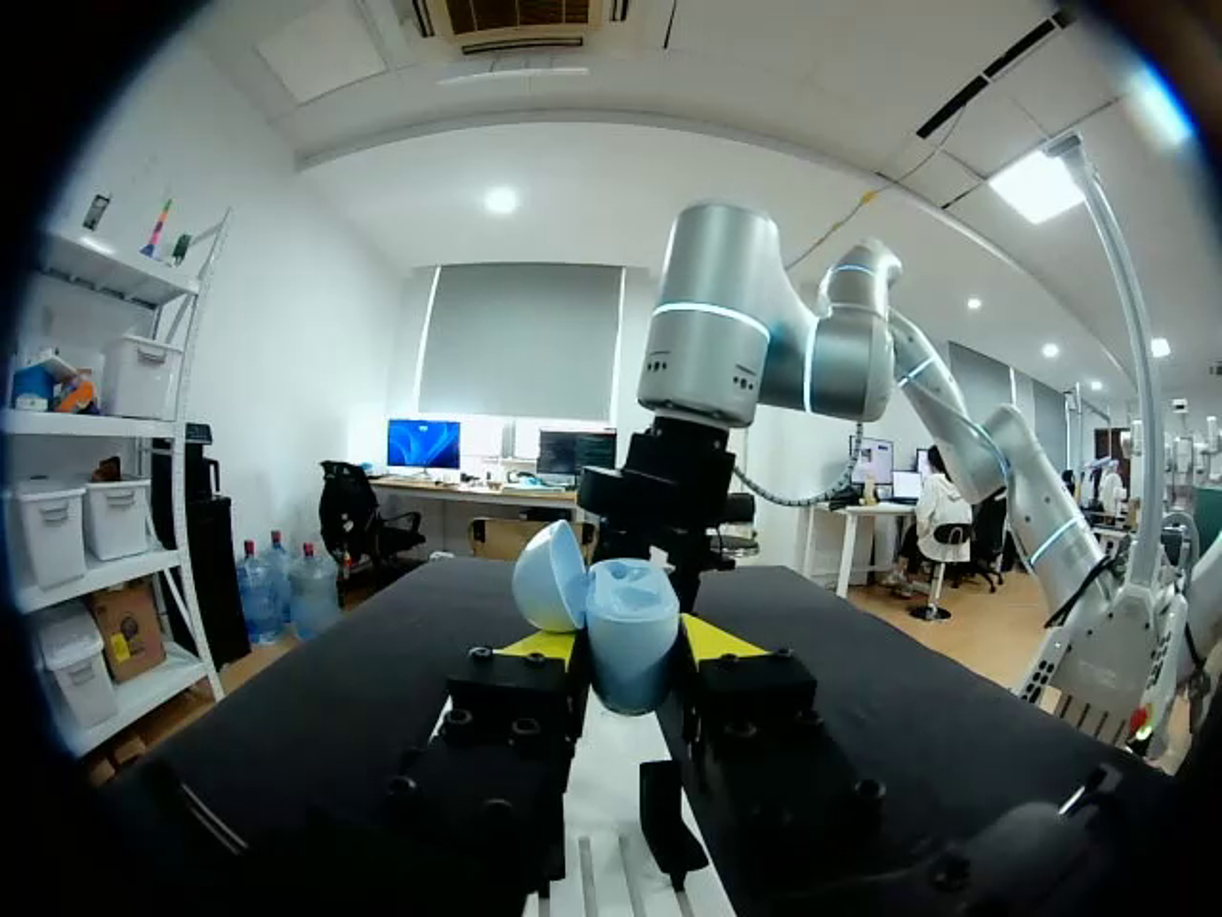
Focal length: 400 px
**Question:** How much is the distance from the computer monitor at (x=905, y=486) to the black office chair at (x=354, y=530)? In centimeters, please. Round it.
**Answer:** 369cm

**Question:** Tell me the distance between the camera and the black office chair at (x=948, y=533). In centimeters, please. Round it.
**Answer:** 188cm

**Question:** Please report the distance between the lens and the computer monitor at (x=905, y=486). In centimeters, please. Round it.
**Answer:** 260cm

